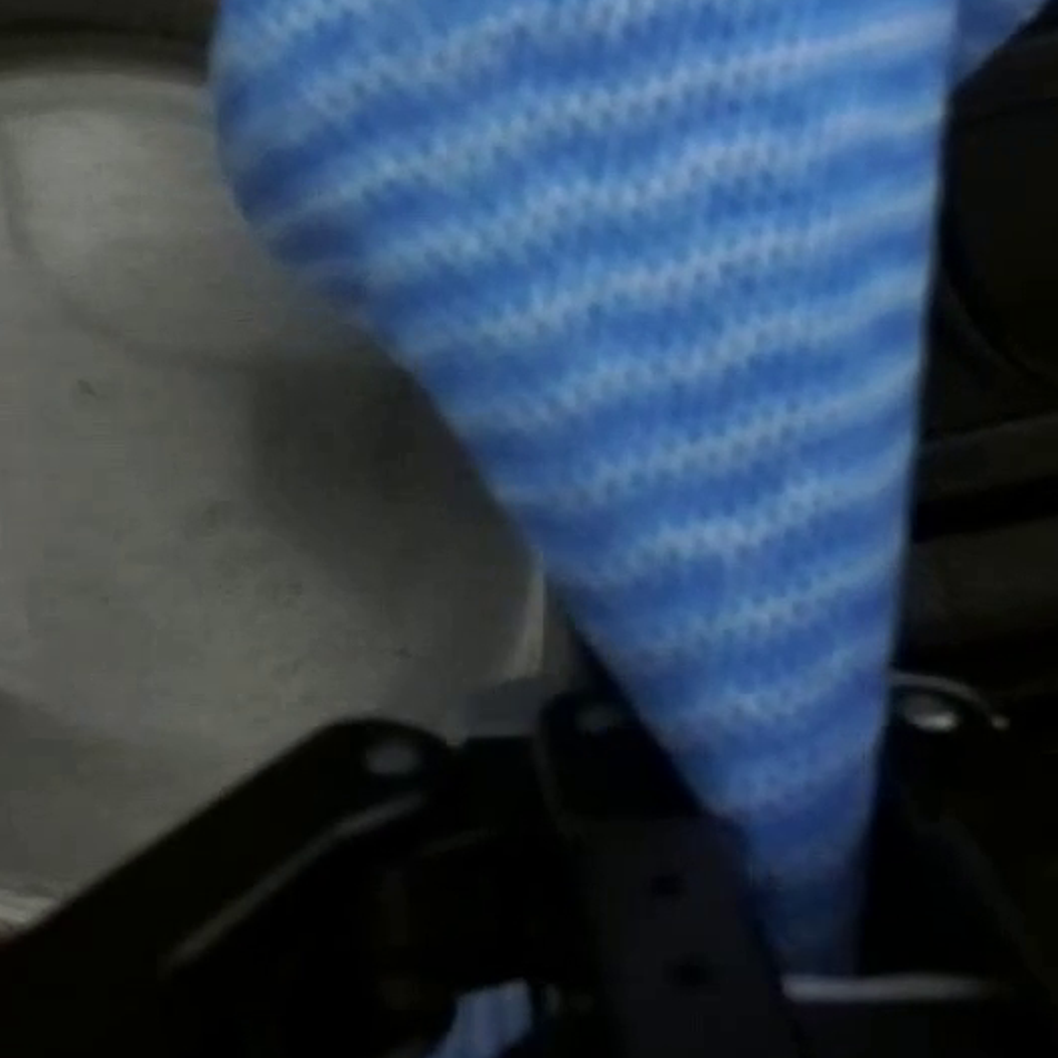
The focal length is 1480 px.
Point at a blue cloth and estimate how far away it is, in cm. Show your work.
Position in the image: (592, 59)
Edge pixels: (240, 199), (919, 367)
Size in the image = sqrt((919 - 240)^2 + (367 - 199)^2) = 699 px
Real size ≈ 5.5 cm
Depth = focal length * real size / size in the image = 1480 * 5.5 / 699 = 11.6 cm
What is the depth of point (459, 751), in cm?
12.9
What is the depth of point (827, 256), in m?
0.110
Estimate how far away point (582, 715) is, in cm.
12.9
